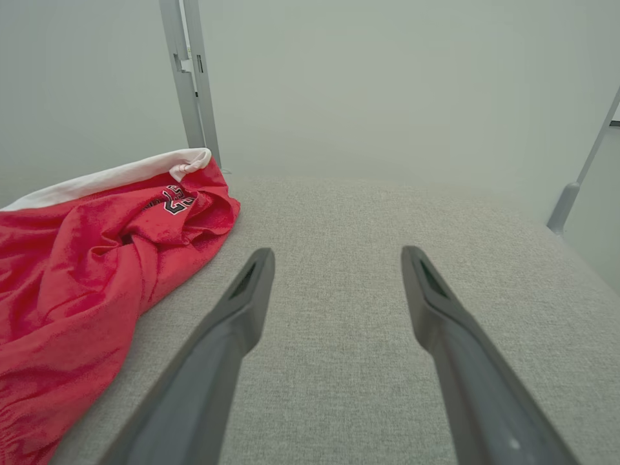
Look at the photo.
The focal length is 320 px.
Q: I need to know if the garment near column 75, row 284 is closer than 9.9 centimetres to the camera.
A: No
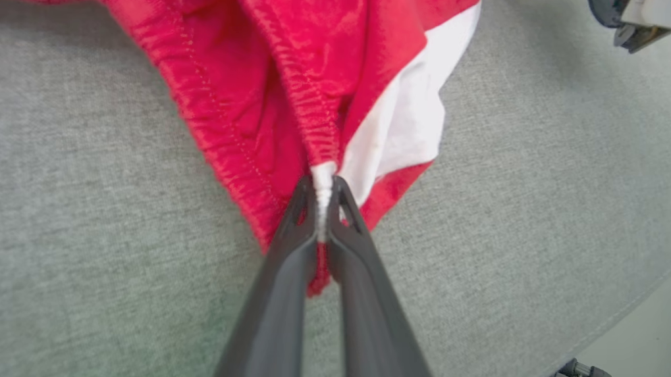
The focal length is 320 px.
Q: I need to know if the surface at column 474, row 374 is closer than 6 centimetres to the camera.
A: No
